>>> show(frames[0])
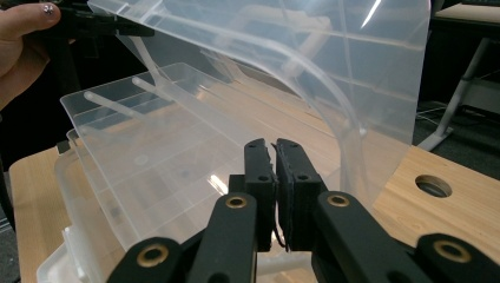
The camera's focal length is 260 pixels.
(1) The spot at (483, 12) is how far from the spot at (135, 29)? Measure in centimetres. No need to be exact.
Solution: About 128 cm, straight-line.
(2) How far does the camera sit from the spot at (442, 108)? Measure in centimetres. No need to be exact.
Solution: Close to 171 cm.
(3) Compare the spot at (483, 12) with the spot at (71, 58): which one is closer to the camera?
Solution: It looks like the spot at (71, 58) is nearer.
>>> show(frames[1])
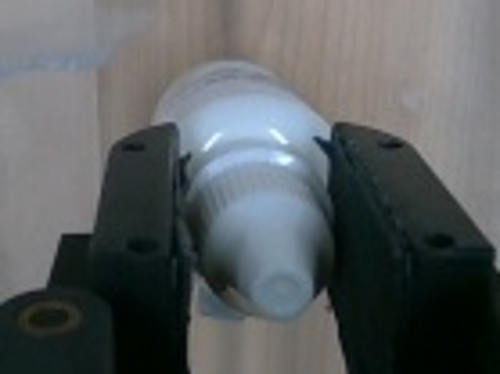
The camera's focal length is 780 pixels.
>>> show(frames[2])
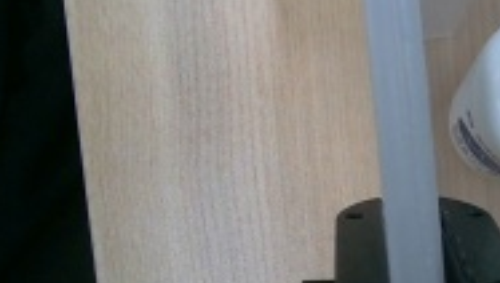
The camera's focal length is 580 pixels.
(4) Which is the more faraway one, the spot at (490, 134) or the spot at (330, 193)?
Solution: The spot at (330, 193).
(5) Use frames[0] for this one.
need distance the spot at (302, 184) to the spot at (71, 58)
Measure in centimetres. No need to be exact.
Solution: About 36 cm.
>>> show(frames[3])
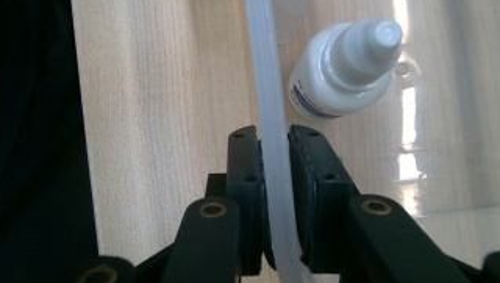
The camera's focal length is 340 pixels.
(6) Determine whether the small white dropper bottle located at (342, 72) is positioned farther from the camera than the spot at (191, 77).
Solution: No.
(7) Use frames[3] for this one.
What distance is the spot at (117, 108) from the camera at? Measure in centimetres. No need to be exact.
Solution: The depth is 16 cm.
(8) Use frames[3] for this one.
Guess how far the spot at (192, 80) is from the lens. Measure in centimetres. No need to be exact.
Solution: I'd estimate 16 cm.
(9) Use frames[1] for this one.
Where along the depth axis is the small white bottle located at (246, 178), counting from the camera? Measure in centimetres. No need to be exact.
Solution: The small white bottle located at (246, 178) sits about 9 cm away.
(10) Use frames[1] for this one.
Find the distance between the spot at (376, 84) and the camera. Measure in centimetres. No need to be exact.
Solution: Close to 17 cm.
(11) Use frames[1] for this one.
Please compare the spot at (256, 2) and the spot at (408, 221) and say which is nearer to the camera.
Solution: The spot at (408, 221) is closer to the camera.
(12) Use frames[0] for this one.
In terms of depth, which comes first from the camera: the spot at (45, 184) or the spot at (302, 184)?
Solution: The spot at (302, 184), it seems.
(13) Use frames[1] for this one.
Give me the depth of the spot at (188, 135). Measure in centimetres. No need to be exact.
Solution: Close to 11 cm.
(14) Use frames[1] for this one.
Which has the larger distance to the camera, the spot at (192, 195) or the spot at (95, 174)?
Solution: The spot at (95, 174) is further away.
